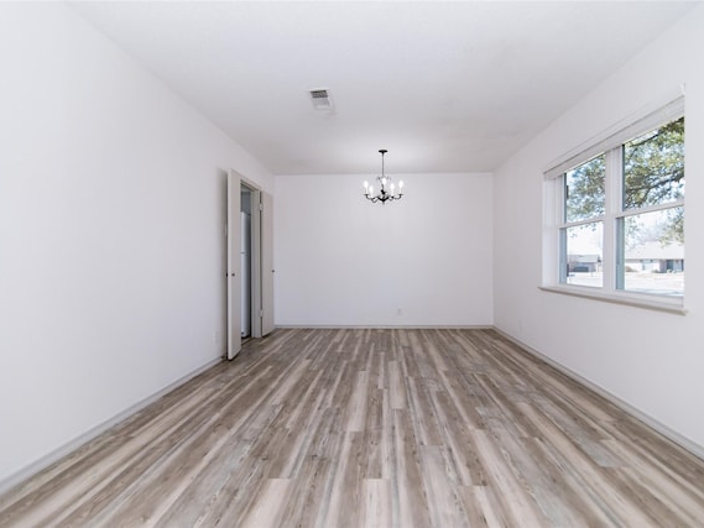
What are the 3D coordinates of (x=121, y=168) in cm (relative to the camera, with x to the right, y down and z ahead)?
(-163, -68, 267)

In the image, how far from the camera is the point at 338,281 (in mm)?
6287

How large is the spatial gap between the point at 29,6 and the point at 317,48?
61.5 inches

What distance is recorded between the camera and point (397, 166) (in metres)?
5.66

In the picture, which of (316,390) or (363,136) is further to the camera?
(363,136)

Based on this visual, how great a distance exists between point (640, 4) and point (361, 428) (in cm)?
310

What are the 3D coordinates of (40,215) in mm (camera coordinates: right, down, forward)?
(-1662, -258, 2026)

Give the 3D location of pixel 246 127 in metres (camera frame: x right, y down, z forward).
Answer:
(-1.17, -1.52, 4.12)

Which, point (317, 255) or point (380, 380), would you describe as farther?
point (317, 255)

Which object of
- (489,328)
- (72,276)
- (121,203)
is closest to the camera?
(72,276)

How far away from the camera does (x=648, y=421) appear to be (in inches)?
92.4

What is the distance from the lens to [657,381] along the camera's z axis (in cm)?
230

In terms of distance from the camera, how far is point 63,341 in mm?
2171

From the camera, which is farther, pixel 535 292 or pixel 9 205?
pixel 535 292

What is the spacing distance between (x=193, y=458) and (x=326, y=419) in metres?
0.85

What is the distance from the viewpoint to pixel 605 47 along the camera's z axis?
2461mm

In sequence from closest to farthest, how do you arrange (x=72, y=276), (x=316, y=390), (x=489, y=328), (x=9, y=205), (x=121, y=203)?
(x=9, y=205) < (x=72, y=276) < (x=121, y=203) < (x=316, y=390) < (x=489, y=328)

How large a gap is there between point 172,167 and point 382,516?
314cm

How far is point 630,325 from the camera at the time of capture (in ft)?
8.47

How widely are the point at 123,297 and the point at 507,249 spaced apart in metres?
4.77

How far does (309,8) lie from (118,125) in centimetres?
157

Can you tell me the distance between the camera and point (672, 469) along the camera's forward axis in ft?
6.03

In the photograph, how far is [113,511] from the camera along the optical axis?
1660mm
